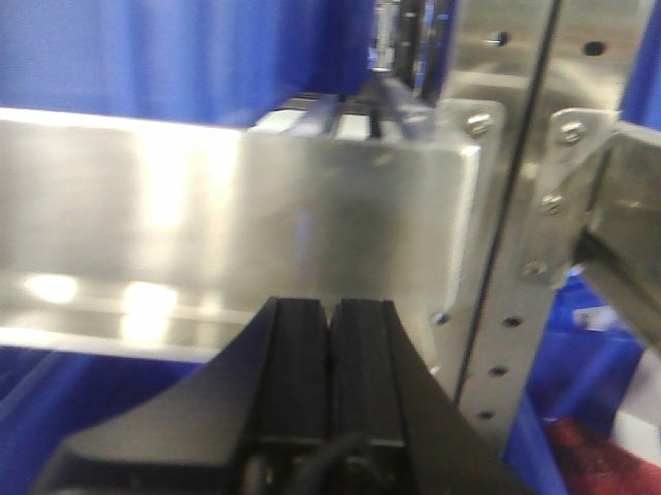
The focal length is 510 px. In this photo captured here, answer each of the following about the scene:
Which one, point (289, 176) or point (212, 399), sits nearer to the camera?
point (212, 399)

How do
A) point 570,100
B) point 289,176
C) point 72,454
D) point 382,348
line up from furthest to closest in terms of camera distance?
1. point 570,100
2. point 289,176
3. point 382,348
4. point 72,454

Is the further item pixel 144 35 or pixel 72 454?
pixel 144 35

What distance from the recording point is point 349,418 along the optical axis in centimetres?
7.7

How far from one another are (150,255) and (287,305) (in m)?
0.11

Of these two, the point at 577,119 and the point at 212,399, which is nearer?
the point at 212,399

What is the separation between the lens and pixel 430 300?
8.02 inches

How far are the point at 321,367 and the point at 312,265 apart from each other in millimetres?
113

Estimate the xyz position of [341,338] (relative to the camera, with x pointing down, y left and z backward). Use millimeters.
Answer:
(22, -4, -100)

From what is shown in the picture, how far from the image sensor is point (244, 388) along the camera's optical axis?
3.12 inches

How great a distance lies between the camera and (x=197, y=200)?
195 mm

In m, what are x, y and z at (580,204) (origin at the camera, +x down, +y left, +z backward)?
(-0.013, -0.169, -0.330)

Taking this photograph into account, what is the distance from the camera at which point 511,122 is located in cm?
30.5

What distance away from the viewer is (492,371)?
40.3cm

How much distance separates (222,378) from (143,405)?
1.3 centimetres

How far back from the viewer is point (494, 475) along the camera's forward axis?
0.07 metres

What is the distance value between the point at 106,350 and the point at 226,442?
161 mm

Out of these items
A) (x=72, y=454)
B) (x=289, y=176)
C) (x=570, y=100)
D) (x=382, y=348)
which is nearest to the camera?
(x=72, y=454)

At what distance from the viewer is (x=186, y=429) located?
0.219 ft

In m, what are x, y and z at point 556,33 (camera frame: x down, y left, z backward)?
(-0.104, -0.129, -0.279)

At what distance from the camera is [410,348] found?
0.10 m

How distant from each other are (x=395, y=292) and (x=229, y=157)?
0.274 ft

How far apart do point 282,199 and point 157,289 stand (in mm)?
65
